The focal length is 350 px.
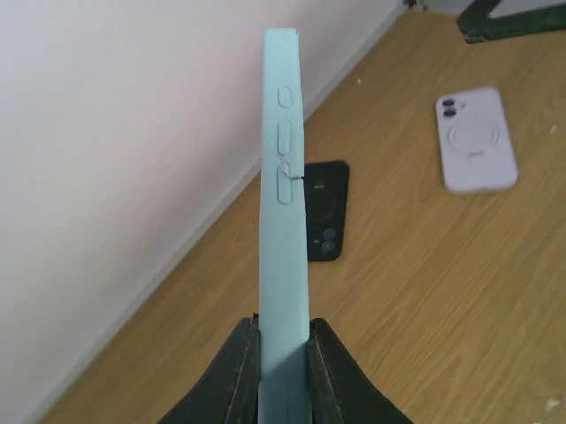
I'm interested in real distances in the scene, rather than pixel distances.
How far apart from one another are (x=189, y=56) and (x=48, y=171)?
8.35 inches

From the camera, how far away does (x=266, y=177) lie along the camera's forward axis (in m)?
0.09

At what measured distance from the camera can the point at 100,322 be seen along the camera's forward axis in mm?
530

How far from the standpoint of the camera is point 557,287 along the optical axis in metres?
0.33

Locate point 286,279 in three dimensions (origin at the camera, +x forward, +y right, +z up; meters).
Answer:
(0.084, 0.001, -0.015)

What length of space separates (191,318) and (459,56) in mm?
544

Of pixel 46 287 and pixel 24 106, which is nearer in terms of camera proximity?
pixel 24 106

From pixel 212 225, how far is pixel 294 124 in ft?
1.52

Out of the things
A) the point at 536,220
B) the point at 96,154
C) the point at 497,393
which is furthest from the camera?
the point at 96,154

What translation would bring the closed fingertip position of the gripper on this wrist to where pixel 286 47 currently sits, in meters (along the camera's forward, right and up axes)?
(0.015, 0.001, 0.088)

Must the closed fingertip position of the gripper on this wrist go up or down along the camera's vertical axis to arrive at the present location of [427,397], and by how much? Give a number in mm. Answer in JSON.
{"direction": "down", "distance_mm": 141}

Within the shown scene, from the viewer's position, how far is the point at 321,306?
416mm

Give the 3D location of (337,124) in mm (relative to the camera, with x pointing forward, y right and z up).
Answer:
(544, 87, 144)

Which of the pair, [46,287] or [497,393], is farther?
[46,287]

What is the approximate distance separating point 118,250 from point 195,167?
16.0 cm

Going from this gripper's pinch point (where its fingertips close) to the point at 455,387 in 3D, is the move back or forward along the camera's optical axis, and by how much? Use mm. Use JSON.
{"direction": "forward", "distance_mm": 231}

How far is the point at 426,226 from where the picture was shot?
1.348 feet

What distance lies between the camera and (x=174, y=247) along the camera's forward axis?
0.56 m

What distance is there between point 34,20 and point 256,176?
0.33 m

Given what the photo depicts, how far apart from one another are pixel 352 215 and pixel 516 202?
0.18m

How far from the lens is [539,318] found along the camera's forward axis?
1.069 feet

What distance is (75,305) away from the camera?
487mm

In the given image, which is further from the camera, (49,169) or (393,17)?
(393,17)

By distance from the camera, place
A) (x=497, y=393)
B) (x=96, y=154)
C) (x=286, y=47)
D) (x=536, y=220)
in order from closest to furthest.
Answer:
(x=286, y=47) → (x=497, y=393) → (x=536, y=220) → (x=96, y=154)

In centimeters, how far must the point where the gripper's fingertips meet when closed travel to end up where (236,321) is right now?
37.6

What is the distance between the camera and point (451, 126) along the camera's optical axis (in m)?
0.45

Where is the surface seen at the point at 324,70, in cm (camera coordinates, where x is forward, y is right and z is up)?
(58.8, 7.2, 24.8)
